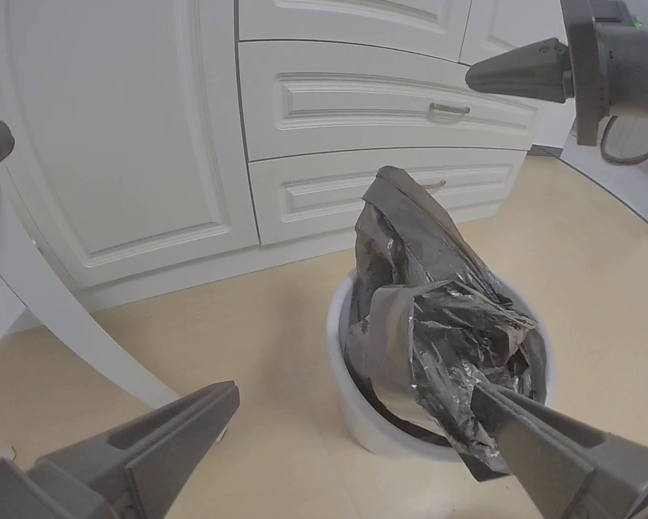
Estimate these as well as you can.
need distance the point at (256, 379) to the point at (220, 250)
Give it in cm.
25.4 cm.
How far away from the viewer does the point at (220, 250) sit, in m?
0.500 m.
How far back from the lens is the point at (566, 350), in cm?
41.0 cm.
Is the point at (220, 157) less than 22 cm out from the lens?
No.
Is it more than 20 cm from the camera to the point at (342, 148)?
Yes.
